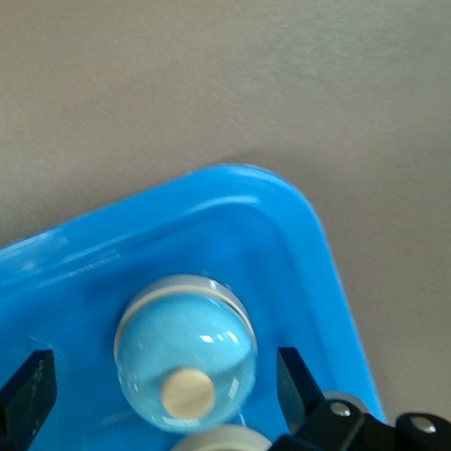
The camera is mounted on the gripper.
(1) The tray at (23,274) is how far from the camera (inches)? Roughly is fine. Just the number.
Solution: 6
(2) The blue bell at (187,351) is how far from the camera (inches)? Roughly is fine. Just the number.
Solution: 6
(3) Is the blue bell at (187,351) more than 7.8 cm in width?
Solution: Nope.
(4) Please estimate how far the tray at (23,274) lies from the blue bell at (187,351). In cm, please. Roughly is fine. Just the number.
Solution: 7
